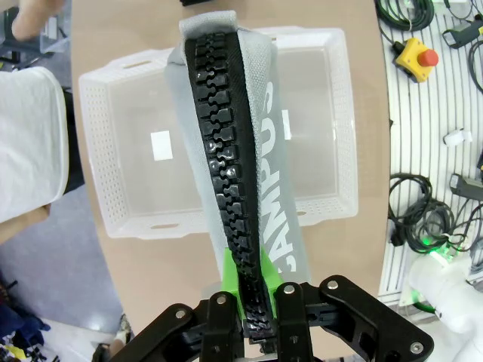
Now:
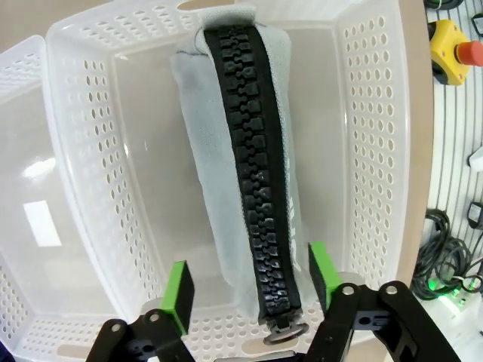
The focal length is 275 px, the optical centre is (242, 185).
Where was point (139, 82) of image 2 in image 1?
hidden
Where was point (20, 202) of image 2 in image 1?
[149, 132]
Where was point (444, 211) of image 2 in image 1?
[427, 178]
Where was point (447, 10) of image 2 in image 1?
[420, 30]
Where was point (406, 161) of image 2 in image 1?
[351, 104]
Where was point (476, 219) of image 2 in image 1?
[455, 186]
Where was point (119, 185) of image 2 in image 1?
hidden
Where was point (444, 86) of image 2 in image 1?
[418, 84]
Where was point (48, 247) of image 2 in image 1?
[162, 160]
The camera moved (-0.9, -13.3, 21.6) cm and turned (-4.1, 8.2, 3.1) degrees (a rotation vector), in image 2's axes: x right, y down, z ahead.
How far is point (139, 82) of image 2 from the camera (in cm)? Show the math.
Same point in image 1: hidden, so can't triangulate
Depth ≈ 19.5 cm
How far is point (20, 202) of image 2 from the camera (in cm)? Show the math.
Same point in image 1: (149, 132)
Lens distortion: too large to triangulate
Depth ≈ 21.5 cm
